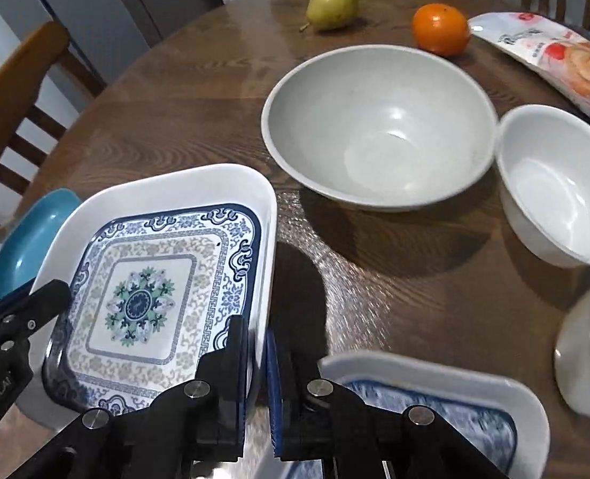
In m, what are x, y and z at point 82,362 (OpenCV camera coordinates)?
(-0.105, 0.063, 0.132)

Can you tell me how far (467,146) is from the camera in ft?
0.577

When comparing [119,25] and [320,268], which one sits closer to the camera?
[320,268]

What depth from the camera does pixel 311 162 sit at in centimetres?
20.8

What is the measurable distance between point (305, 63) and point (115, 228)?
170mm

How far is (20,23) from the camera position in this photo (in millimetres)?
856

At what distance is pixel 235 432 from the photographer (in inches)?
2.61

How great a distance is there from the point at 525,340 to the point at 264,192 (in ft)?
0.562

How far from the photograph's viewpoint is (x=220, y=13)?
1.432ft

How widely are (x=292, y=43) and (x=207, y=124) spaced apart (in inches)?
5.96

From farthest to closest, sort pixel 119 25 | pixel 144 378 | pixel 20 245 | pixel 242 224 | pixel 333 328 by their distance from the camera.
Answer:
pixel 119 25 → pixel 20 245 → pixel 333 328 → pixel 242 224 → pixel 144 378

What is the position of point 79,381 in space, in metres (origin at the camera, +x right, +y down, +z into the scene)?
(-0.105, 0.072, 0.127)

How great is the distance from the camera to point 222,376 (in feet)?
0.276

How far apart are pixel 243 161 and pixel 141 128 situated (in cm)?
14.7

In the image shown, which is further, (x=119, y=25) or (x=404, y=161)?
(x=119, y=25)

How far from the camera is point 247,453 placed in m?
0.152

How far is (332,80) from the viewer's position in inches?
8.59

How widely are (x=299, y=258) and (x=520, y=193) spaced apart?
16.3 centimetres

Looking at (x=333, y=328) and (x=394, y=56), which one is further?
(x=394, y=56)

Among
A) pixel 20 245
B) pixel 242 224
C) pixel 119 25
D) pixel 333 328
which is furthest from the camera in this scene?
pixel 119 25

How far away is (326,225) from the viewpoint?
0.214 metres

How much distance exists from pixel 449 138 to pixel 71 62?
61.7 cm

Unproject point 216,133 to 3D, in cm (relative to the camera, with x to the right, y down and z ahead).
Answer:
(-6.9, -9.6, 28.0)
